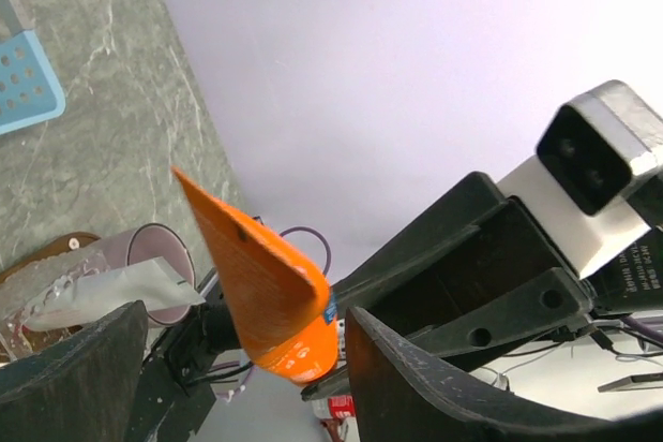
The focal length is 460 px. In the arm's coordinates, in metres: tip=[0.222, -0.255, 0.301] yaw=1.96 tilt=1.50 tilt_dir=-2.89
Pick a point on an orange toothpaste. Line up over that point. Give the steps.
Orange toothpaste: at (279, 297)
Spot straight below the gripper: (244, 314)
Offset right in the picture: about -0.012 m, ignoring height (the point only appears right of the landing spot because of the viewpoint)
Offset up in the picture: about -0.004 m
Picture right, in the arm's axes = (cos(yaw), sin(yaw)) = (cos(1.96), sin(1.96)) = (-0.379, 0.925)
Picture up, in the arm's axes = (-sin(yaw), cos(yaw)) = (-0.925, -0.379)
Move = offset right * picture right + offset up * picture up = -0.012 * (-0.379, 0.925) + (-0.004) * (-0.925, -0.379) = (0.008, -0.010) m
Target = tip + move = (0.222, -0.255) + (0.008, -0.010) = (0.230, -0.265) m
Distance to move = sqrt(0.008^2 + (-0.010)^2) = 0.013 m
Lined up before the move (within 0.02 m)? 0.013 < 0.02, so yes
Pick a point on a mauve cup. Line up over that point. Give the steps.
Mauve cup: at (149, 241)
Spot straight below the gripper: (244, 314)
Offset right in the picture: about 0.135 m, ignoring height (the point only appears left of the landing spot because of the viewpoint)
Offset up in the picture: about 0.159 m
Picture right, in the arm's axes = (cos(yaw), sin(yaw)) = (cos(1.96), sin(1.96)) = (-0.379, 0.925)
Picture up, in the arm's axes = (-sin(yaw), cos(yaw)) = (-0.925, -0.379)
Move = offset right * picture right + offset up * picture up = 0.135 * (-0.379, 0.925) + 0.159 * (-0.925, -0.379) = (-0.198, 0.065) m
Target = tip + move = (0.222, -0.255) + (-0.198, 0.065) = (0.024, -0.190) m
Distance to move = sqrt((-0.198)^2 + 0.065^2) = 0.208 m
Lined up before the move (within 0.02 m)? 0.208 >= 0.02, so no
